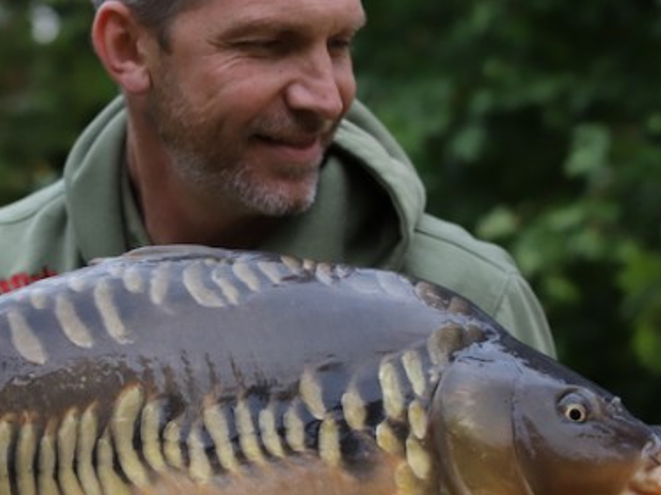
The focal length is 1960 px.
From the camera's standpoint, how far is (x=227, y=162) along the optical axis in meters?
2.37

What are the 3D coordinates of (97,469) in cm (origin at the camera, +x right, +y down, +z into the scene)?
(-23, 22, 191)

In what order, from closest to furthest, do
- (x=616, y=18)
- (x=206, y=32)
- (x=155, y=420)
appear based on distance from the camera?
1. (x=155, y=420)
2. (x=206, y=32)
3. (x=616, y=18)

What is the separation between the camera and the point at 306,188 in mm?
2354

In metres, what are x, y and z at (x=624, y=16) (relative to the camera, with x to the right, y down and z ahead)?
(0.98, -0.78, 6.72)

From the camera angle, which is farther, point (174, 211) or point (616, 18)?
point (616, 18)

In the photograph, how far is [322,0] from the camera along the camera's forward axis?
2.31 m

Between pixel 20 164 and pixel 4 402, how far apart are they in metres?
7.33

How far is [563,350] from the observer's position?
6919 mm

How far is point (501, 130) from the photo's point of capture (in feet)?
22.5

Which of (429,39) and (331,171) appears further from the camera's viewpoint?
(429,39)

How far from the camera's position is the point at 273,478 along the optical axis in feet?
6.20

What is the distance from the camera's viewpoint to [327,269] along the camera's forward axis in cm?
203

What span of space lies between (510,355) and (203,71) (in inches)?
24.6

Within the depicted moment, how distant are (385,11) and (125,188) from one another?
449 centimetres

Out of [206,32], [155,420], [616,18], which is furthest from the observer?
[616,18]

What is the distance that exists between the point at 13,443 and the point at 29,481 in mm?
42

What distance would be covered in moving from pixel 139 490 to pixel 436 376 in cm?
31

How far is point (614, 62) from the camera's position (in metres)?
6.59

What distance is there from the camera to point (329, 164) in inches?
98.8

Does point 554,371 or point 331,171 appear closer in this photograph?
point 554,371

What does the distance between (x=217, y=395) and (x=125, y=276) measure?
17 cm

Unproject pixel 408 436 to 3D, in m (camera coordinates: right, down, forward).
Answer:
(0.08, 0.18, 1.92)
